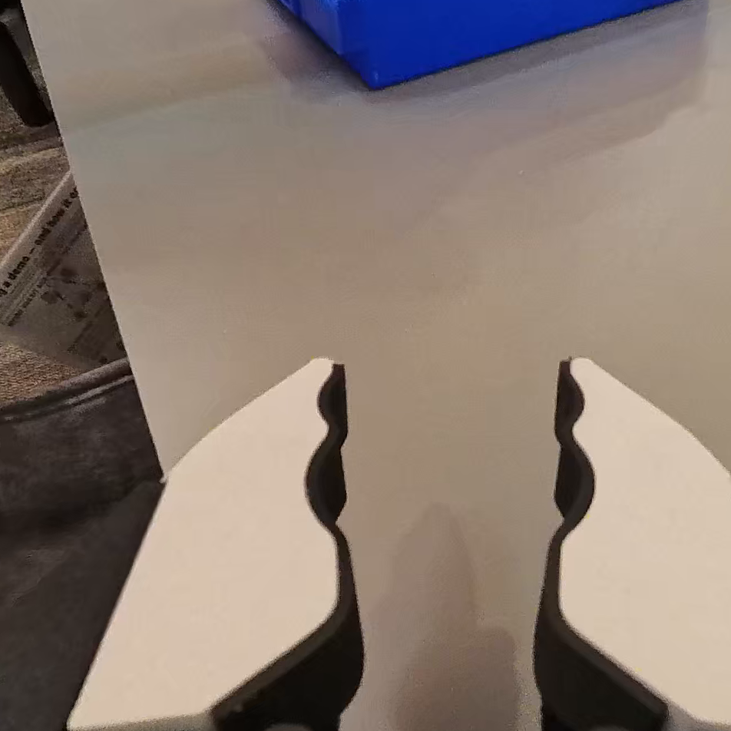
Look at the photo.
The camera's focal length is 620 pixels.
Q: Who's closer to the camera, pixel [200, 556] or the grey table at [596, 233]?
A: pixel [200, 556]
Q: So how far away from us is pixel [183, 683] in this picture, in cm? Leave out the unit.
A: 6.6
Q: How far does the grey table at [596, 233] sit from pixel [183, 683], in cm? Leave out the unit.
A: 26.1
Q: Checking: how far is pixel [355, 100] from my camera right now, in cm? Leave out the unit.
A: 37.4
